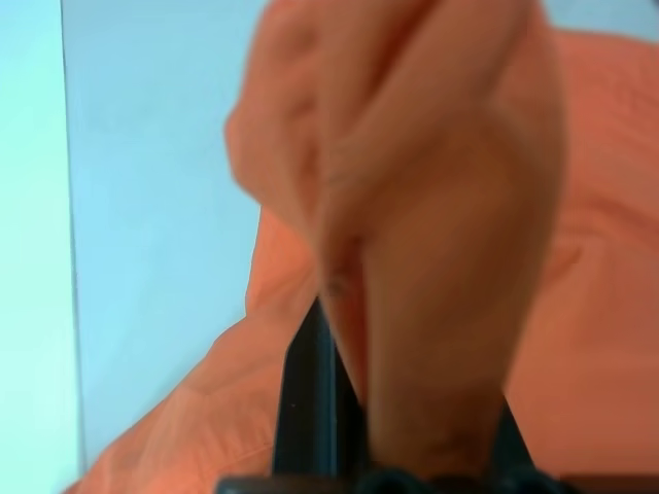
**Question:** Of the spot at (128, 340) and the spot at (616, 298), which has the smaller depth?
**Answer:** The spot at (616, 298)

**Question:** How far does the camera sit from the spot at (576, 338)?
**Answer:** Roughly 0.160 m

**Question:** Could you figure out which of the spot at (136, 332) and the spot at (613, 297) is farther away?
**Answer:** The spot at (136, 332)

**Question:** Range to the spot at (643, 467)?
**Answer:** Roughly 0.145 m

**Question:** What's the depth to the spot at (301, 361)?
**Answer:** Roughly 0.069 m

**Question:** What's the 3D distance the spot at (613, 297) to the spot at (136, 332)?
**Answer:** Roughly 0.248 m

